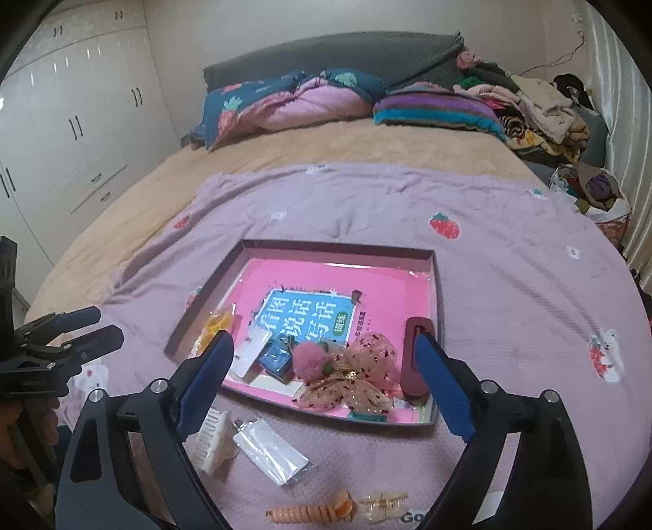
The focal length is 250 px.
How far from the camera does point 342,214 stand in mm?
453

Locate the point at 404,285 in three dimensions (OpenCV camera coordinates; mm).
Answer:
(109, 24, 324)

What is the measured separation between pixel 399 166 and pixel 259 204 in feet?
1.20

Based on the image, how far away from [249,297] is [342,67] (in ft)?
6.21

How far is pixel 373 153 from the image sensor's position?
0.70m

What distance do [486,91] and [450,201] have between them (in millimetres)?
1235

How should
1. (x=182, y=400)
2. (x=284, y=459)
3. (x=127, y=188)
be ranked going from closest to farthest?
(x=182, y=400), (x=284, y=459), (x=127, y=188)

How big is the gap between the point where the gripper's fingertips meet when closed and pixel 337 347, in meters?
0.12

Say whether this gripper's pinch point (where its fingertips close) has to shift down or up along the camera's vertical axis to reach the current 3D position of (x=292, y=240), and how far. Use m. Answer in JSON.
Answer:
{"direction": "up", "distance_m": 0.077}

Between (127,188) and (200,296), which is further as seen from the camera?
(127,188)

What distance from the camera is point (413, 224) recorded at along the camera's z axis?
0.41m

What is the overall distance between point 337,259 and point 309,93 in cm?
110.1

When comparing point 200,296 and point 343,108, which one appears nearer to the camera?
point 200,296

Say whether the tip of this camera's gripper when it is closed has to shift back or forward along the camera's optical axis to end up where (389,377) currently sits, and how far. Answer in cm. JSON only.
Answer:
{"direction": "forward", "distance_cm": 9.0}

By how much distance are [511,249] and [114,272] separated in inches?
33.78

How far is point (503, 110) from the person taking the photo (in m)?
0.94

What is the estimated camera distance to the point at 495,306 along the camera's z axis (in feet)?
0.86

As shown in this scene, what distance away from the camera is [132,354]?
28.5 cm

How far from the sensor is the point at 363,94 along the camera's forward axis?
0.99 metres

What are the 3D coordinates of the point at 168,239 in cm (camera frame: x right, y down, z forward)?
(-33.8, -6.2, 47.0)

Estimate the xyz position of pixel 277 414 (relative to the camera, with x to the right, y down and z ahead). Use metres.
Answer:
(-0.047, 0.149, 0.221)

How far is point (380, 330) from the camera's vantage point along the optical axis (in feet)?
0.91

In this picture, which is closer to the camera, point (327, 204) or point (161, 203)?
point (327, 204)

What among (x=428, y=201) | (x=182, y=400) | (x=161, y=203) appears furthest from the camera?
(x=161, y=203)

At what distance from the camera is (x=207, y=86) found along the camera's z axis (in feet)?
5.39

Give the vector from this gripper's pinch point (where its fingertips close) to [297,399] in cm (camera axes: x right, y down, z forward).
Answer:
(-2.7, 9.3, 9.2)

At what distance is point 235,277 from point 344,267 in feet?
0.56
